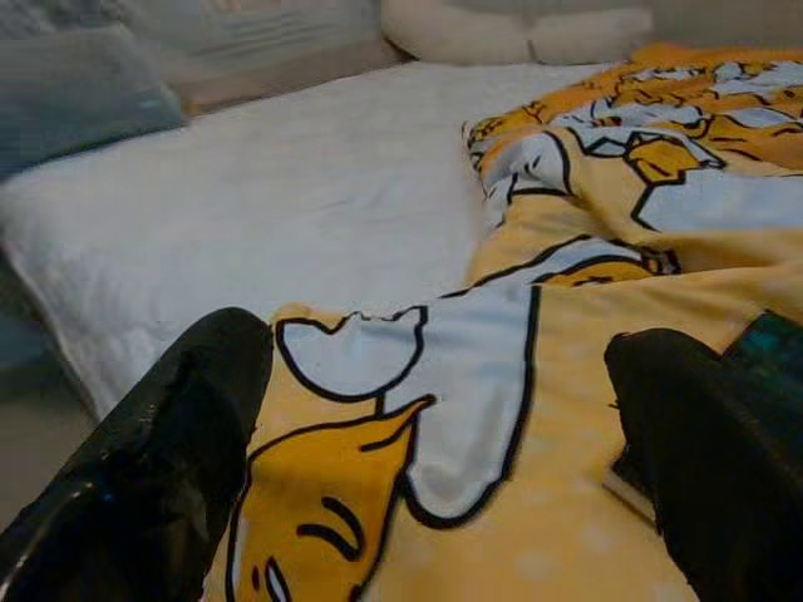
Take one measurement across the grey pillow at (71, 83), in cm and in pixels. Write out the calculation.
Actual size ≈ 21.2 cm
Edges: (57, 35), (91, 146)
Size in the image = √((91 − 57)² + (146 − 35)²) = 116 px
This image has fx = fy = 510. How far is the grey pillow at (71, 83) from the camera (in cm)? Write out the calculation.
Distance = focal length × actual size / size in the image = 510 × 21.2 / 116 = 93.2 cm
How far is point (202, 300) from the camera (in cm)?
47.4
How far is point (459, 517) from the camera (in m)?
0.209
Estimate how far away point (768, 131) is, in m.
0.608
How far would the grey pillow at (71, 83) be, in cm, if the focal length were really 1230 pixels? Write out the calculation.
Distance = focal length × actual size / size in the image = 1230 × 21.2 / 116 = 224.8 cm
